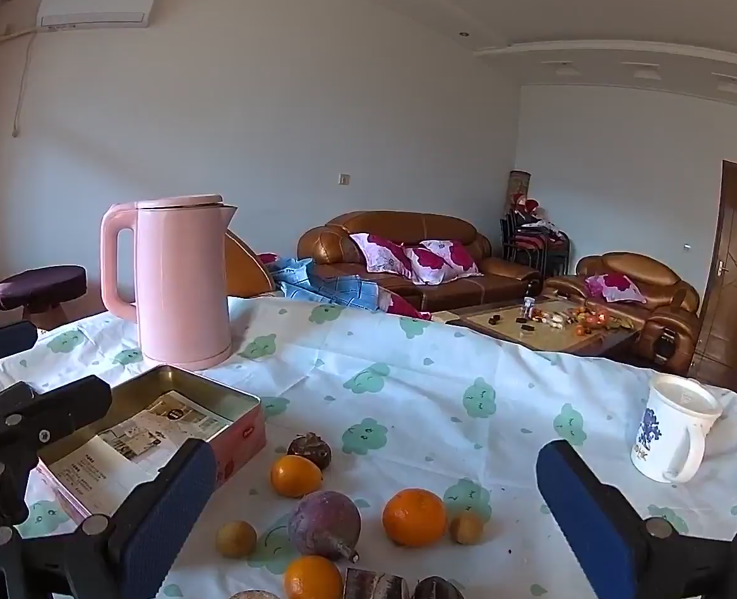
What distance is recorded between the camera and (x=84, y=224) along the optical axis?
75.48 inches

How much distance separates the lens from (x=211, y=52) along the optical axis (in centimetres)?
212.4

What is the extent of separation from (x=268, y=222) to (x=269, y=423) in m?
2.538

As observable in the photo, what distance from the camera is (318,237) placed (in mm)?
2761

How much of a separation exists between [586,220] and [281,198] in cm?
325.7

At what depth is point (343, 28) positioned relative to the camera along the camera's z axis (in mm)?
2655

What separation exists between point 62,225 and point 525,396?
257.0 cm

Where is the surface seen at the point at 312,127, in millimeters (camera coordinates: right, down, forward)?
(-428, -1331, 2766)

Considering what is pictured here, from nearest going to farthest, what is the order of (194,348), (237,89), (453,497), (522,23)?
(453,497) < (194,348) < (237,89) < (522,23)

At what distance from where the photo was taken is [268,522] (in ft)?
0.832

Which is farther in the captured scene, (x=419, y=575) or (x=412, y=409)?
(x=412, y=409)

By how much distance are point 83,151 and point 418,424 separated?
253.0 cm

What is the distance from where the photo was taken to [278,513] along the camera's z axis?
0.866ft

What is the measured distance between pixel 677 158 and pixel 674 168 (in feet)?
0.400

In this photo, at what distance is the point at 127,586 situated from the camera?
0.164 feet

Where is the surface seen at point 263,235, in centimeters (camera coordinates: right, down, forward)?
(-76.4, -47.5, 274.6)

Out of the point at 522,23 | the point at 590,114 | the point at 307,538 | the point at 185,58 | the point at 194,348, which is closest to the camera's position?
the point at 307,538

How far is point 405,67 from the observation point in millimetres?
3124

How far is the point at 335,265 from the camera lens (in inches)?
103.90

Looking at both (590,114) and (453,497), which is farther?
(590,114)

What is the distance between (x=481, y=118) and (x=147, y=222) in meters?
4.271

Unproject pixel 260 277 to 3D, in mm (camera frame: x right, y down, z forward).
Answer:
(-409, -86, 1435)

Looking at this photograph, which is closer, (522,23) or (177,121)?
(177,121)
